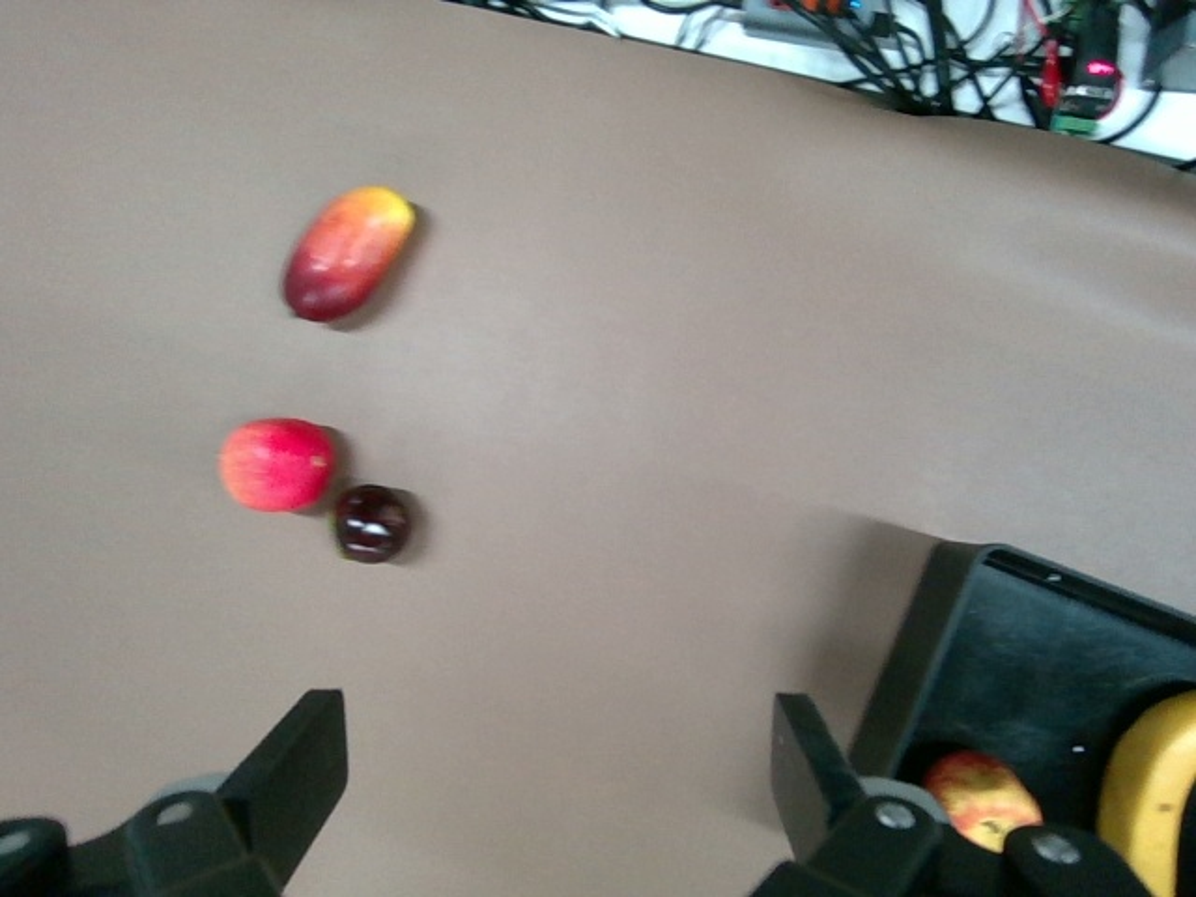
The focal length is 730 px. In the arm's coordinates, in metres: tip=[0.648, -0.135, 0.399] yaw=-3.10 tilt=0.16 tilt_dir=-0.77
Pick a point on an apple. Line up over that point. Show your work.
Apple: pixel (275, 458)
Going straight down, the gripper lands at: (648, 547)
Error right in the image ≈ -0.270 m
Error up in the image ≈ 0.074 m
Image right, in the arm's axes = (cos(yaw), sin(yaw)) = (cos(-3.10), sin(-3.10)) = (-0.999, -0.042)
Image up, in the arm's axes = (-sin(yaw), cos(yaw)) = (0.042, -0.999)
Move = error right × image right + error up × image up = -0.270 × (-0.999, -0.042) + 0.074 × (0.042, -0.999) = (0.273, -0.063) m
Target = tip + move = (0.648, -0.135) + (0.273, -0.063) = (0.921, -0.198) m
Length of the move = √(0.273² + (-0.063)²) = 0.280 m
Lined up already (within 0.02 m)? 0.280 ≥ 0.02, so no
